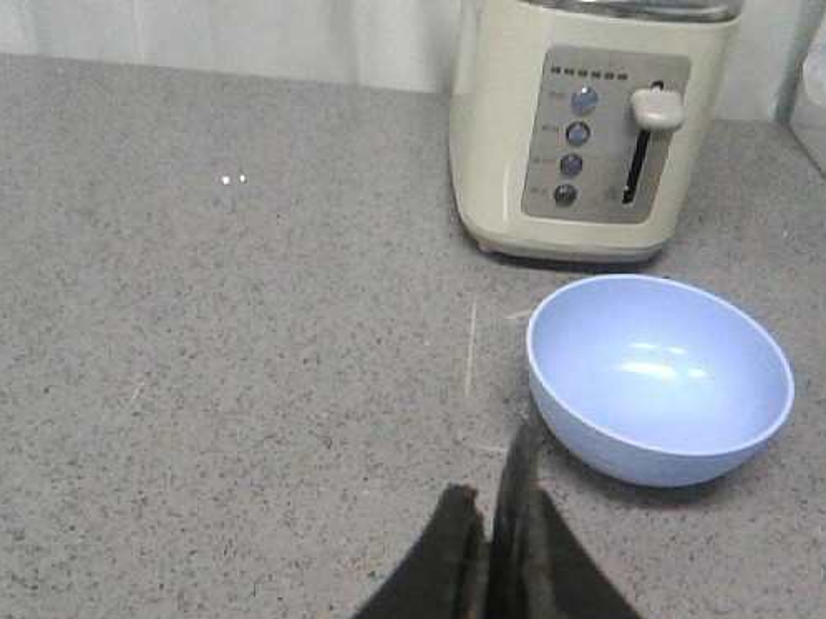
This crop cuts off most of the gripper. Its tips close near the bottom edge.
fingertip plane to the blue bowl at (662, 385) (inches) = 12.7
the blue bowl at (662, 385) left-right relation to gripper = right
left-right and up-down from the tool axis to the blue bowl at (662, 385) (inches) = right: 3.7 and down: 3.8
